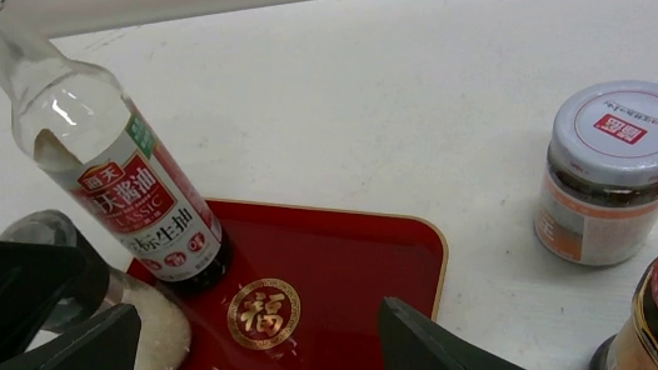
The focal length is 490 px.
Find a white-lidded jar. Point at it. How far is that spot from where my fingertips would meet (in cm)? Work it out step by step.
Where the fingertips would meet: pixel (257, 312), depth ~ 14.9 cm
White-lidded jar: pixel (606, 181), depth ~ 23.4 cm
Ahead = object depth - fingertip depth = 23.4 - 14.9 = 8.5 cm
Right of the fingertips ~ 16.5 cm
Down from the fingertips ~ -5.1 cm
Distance = sqrt(ahead**2 + right**2 + down**2) = sqrt(8.5**2 + 16.5**2 + (-5.1)**2) = 19.2 cm
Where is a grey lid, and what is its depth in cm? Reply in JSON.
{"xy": [612, 131], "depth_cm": 23.8}
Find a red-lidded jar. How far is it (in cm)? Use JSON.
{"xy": [631, 365], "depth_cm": 19.9}
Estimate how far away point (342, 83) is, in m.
0.458
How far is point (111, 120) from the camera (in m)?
0.259
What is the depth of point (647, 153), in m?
0.226
